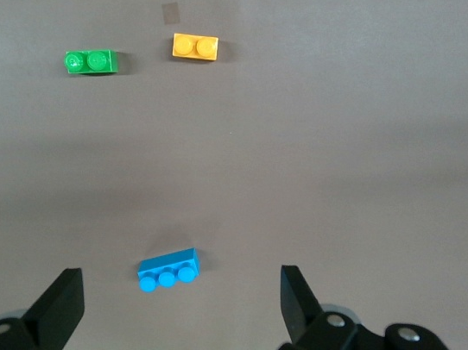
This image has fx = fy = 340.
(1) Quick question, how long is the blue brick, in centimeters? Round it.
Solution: Approx. 10 cm
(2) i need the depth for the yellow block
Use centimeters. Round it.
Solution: Approx. 47 cm
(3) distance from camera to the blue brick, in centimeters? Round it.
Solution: Approx. 54 cm
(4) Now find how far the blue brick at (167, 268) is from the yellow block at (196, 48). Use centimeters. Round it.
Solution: Approx. 34 cm
